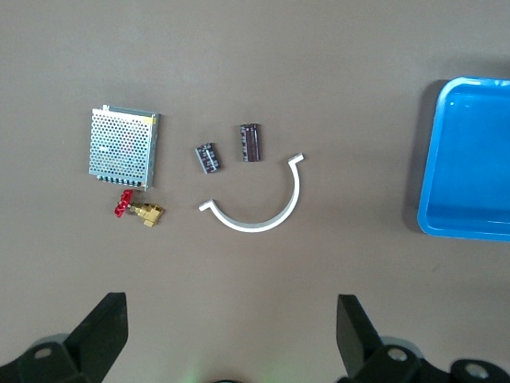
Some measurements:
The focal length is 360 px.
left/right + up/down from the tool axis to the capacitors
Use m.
0.004 m right, then 0.088 m up
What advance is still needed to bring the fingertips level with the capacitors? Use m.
0.438 m
